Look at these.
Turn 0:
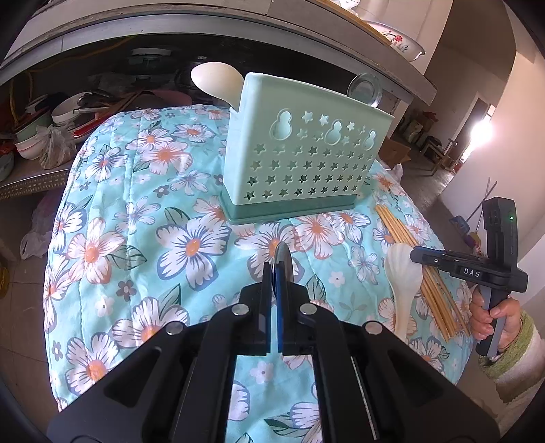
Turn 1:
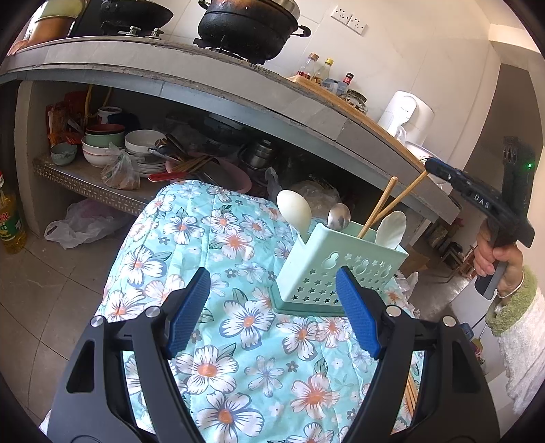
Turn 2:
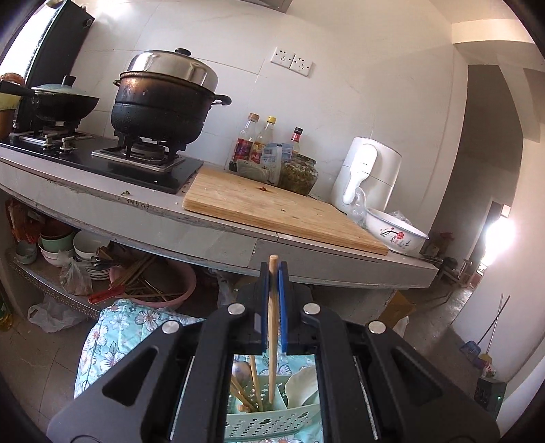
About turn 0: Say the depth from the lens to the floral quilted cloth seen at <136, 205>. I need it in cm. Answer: 18.3 centimeters.
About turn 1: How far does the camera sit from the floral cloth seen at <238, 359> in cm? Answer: 20.1 centimeters.
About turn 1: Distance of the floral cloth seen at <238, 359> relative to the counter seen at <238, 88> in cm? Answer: 41.3 centimeters.
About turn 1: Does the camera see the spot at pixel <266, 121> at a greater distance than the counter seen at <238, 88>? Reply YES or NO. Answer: YES.
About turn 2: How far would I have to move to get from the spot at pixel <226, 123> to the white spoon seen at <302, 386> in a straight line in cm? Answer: 85.4 centimeters.
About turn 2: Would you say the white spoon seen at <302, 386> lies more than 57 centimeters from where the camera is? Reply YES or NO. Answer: NO.
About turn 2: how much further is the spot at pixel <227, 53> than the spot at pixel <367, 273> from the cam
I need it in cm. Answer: 22.6 centimeters.
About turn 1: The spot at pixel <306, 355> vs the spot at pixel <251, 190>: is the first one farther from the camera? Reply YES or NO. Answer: NO.
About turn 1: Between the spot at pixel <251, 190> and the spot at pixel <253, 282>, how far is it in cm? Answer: 53.5 centimeters.
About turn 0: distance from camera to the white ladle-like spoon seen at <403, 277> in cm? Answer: 23.0 centimeters.
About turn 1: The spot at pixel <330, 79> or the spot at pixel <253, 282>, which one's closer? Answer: The spot at pixel <253, 282>.
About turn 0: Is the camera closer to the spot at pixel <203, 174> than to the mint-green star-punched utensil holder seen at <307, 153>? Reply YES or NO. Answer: NO.
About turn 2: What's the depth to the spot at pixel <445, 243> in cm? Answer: 342.3 centimeters.
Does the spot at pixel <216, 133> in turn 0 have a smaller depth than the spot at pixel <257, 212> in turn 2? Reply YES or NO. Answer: YES.
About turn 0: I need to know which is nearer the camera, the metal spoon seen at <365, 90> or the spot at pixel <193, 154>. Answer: The metal spoon seen at <365, 90>.
